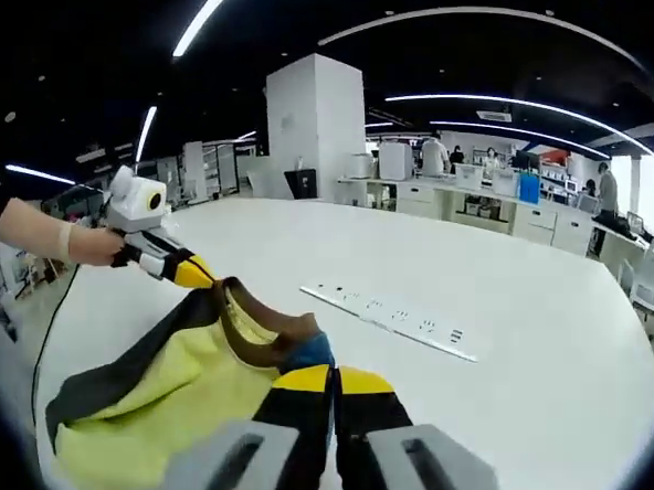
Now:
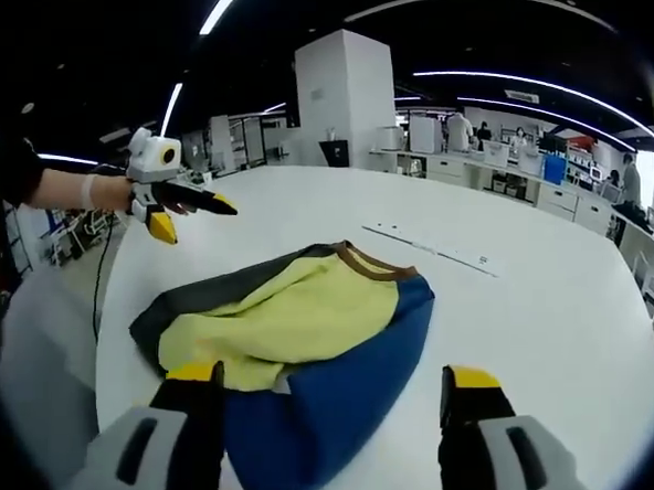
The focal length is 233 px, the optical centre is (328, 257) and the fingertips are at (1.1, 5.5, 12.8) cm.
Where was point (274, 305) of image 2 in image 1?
[165, 414]
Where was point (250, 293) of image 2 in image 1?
[126, 393]
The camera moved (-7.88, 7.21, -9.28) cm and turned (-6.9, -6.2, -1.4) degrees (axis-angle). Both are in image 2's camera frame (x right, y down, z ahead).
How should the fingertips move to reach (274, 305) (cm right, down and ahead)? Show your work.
Match in image 1: (165, 414)
Lens distortion: too large to triangulate
Depth by eye ≈ 28.9 cm
Right of the camera ≈ -6.9 cm
Down from the camera ≈ 6.2 cm
Offset = (right, down, depth) - fingertips = (-6.9, 6.2, 28.9) - (1.1, 5.5, 12.8) = (-8.0, 0.7, 16.1) cm
Would closing now pinch that exact spot? no
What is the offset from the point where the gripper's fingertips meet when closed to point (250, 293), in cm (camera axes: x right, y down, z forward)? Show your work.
Match in image 1: (126, 393)
Lens distortion: too large to triangulate
Depth by eye ≈ 30.2 cm
Right of the camera ≈ -10.7 cm
Down from the camera ≈ 4.9 cm
Offset = (right, down, depth) - fingertips = (-10.7, 4.9, 30.2) - (1.1, 5.5, 12.8) = (-11.8, -0.6, 17.4) cm
Would closing now pinch that exact spot? no
